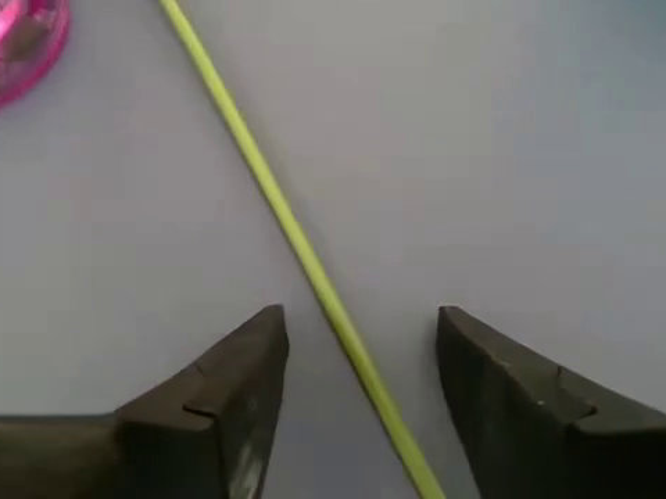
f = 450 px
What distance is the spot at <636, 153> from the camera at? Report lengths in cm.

Measured from the camera, the spot at <636, 153> is 12.6 centimeters away.

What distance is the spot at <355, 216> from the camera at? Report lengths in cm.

Measured from the camera, the spot at <355, 216> is 11.4 centimeters away.

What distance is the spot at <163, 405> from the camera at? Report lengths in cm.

Measured from the camera, the spot at <163, 405> is 5.9 centimeters away.

